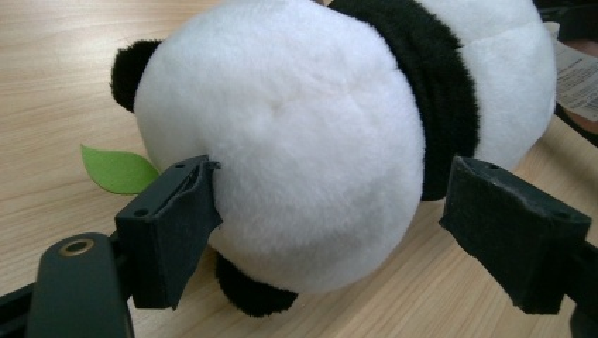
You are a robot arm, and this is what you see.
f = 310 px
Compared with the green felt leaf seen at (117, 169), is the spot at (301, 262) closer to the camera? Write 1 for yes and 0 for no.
1

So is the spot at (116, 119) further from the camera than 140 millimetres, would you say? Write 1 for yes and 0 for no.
1

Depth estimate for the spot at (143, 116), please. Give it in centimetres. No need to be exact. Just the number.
12

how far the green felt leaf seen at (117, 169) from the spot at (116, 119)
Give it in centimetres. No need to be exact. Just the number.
4

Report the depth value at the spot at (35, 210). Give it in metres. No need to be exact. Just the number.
0.15

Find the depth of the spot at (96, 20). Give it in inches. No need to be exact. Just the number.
9

